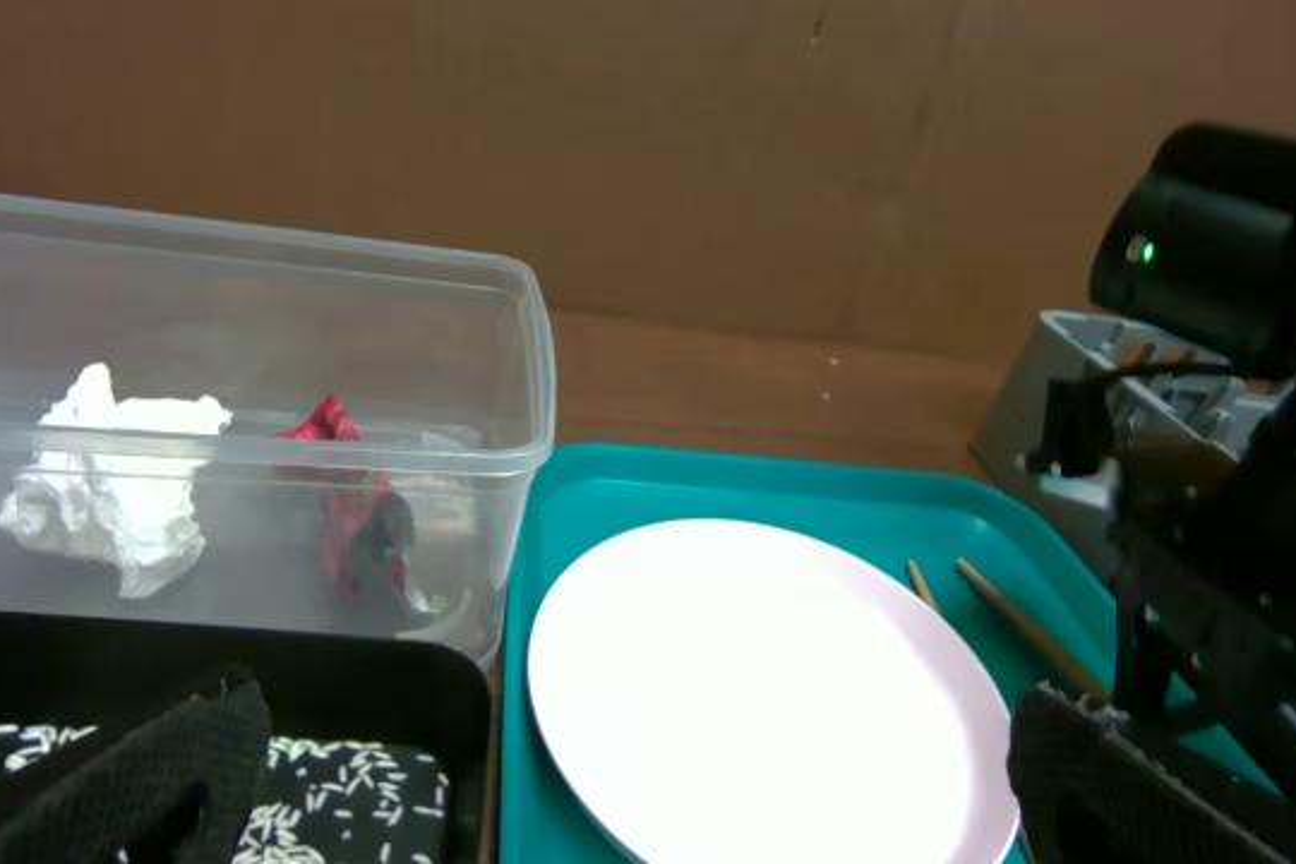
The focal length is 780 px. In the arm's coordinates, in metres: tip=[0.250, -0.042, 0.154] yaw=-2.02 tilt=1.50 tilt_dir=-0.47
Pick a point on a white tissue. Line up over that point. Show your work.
White tissue: pixel (99, 507)
Spot straight below the gripper: below the picture
Offset right in the picture ≈ -0.152 m
Offset up in the picture ≈ 0.129 m
Picture right, in the arm's axes = (cos(yaw), sin(yaw)) = (cos(-2.02), sin(-2.02)) = (-0.434, -0.901)
Picture up, in the arm's axes = (-sin(yaw), cos(yaw)) = (0.901, -0.434)
Move = offset right × picture right + offset up × picture up = -0.152 × (-0.434, -0.901) + 0.129 × (0.901, -0.434) = (0.182, 0.081) m
New position = tip + move = (0.250, -0.042) + (0.182, 0.081) = (0.432, 0.039) m
Distance to move = √(0.182² + 0.081²) = 0.199 m
Lined up before the move (within 0.02 m)? 0.199 ≥ 0.02, so no
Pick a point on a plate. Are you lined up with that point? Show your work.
Plate: pixel (771, 716)
Spot straight below the gripper: below the picture
Offset right in the picture ≈ 0.082 m
Offset up in the picture ≈ 0.137 m
Picture right, in the arm's axes = (cos(yaw), sin(yaw)) = (cos(-2.02), sin(-2.02)) = (-0.434, -0.901)
Picture up, in the arm's axes = (-sin(yaw), cos(yaw)) = (0.901, -0.434)
Move = offset right × picture right + offset up × picture up = 0.082 × (-0.434, -0.901) + 0.137 × (0.901, -0.434) = (0.088, -0.133) m
New position = tip + move = (0.250, -0.042) + (0.088, -0.133) = (0.338, -0.175) m
Distance to move = √(0.088² + (-0.133)²) = 0.159 m
Lined up (within 0.02 m)? 0.159 ≥ 0.02, so no
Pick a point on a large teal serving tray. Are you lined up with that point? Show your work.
Large teal serving tray: pixel (894, 514)
Spot straight below the gripper: below the picture
Offset right in the picture ≈ 0.179 m
Offset up in the picture ≈ 0.297 m
Picture right, in the arm's axes = (cos(yaw), sin(yaw)) = (cos(-2.02), sin(-2.02)) = (-0.434, -0.901)
Picture up, in the arm's axes = (-sin(yaw), cos(yaw)) = (0.901, -0.434)
Move = offset right × picture right + offset up × picture up = 0.179 × (-0.434, -0.901) + 0.297 × (0.901, -0.434) = (0.190, -0.290) m
New position = tip + move = (0.250, -0.042) + (0.190, -0.290) = (0.440, -0.332) m
Distance to move = √(0.190² + (-0.290)²) = 0.347 m
Lined up (within 0.02 m)? 0.347 ≥ 0.02, so no
